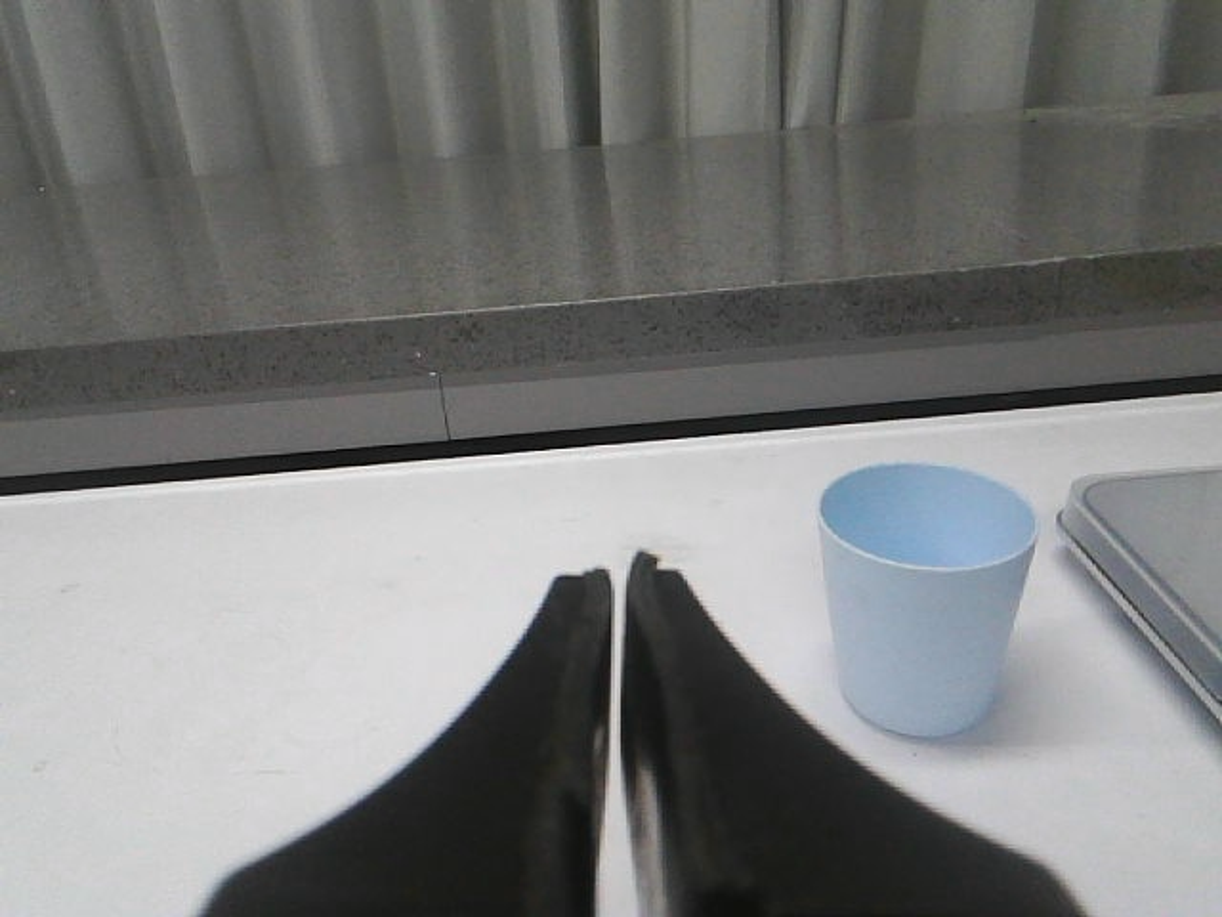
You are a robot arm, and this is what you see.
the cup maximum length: 103 mm
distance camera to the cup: 382 mm
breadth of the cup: 64 mm
